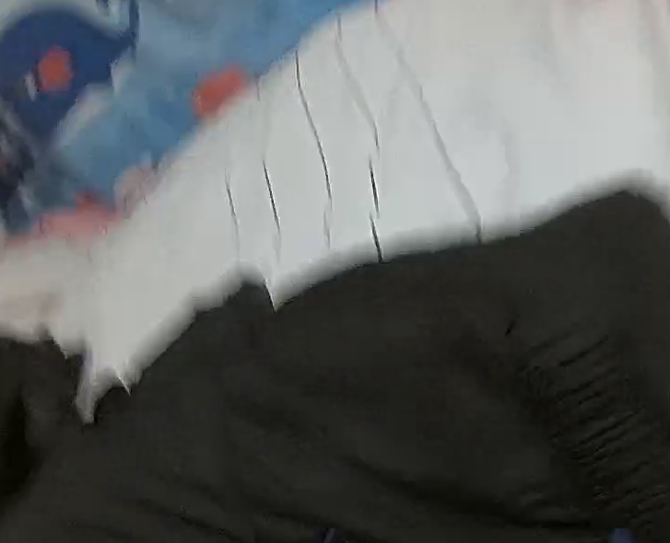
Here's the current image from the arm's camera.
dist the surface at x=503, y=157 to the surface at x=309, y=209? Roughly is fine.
Approx. 18 centimetres
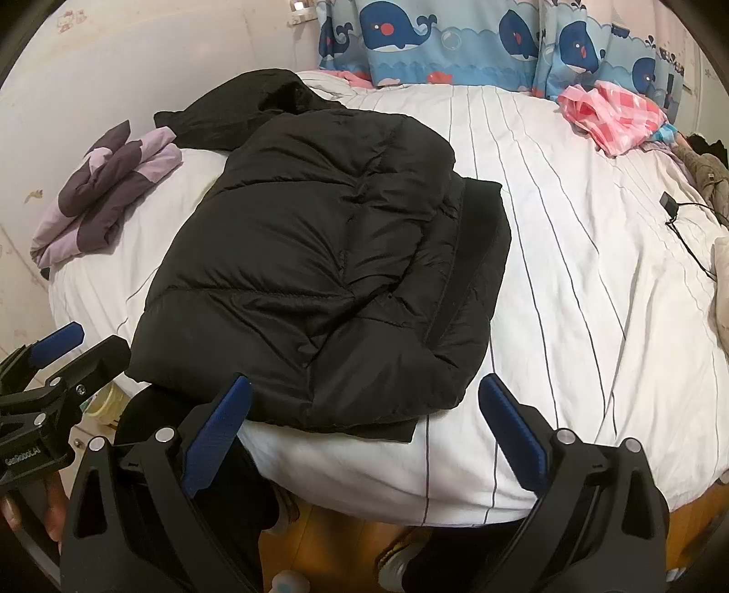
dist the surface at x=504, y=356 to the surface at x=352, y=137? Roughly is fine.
Approx. 23 centimetres
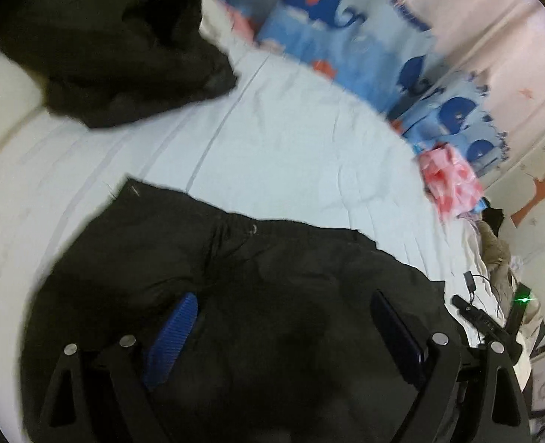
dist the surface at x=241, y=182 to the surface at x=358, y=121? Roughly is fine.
Approx. 48 centimetres
